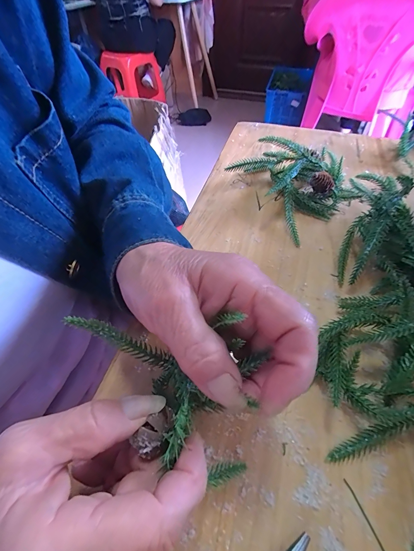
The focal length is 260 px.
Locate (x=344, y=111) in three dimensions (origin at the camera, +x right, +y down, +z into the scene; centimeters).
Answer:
(74.4, -88.9, 143.7)

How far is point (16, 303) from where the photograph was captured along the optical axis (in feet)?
0.550

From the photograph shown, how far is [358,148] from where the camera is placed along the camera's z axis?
1.387 ft

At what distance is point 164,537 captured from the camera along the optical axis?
94mm

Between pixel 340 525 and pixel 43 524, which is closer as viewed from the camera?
pixel 43 524

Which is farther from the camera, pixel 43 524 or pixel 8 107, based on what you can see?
pixel 8 107

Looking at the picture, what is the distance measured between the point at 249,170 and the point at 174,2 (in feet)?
7.838

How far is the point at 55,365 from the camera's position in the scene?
234 mm

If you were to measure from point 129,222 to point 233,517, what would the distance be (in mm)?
189

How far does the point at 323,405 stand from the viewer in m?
0.191

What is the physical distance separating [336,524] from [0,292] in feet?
0.782

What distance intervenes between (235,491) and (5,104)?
10.75 inches

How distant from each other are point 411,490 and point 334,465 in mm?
45

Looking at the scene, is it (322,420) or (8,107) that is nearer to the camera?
(8,107)

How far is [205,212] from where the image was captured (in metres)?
0.325

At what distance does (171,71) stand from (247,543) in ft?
8.922

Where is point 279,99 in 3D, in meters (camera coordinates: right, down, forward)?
(0.522, -1.274, 1.914)

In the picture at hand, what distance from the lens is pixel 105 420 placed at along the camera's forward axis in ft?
0.397

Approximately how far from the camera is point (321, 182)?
0.301 m

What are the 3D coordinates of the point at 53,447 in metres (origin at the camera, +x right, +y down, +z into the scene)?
(-0.065, 0.073, 0.112)

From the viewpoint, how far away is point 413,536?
149 millimetres

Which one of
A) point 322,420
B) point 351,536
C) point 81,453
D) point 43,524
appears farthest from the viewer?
point 322,420

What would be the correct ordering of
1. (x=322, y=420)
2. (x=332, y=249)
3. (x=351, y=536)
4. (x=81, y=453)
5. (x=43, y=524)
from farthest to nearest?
(x=332, y=249)
(x=322, y=420)
(x=351, y=536)
(x=81, y=453)
(x=43, y=524)
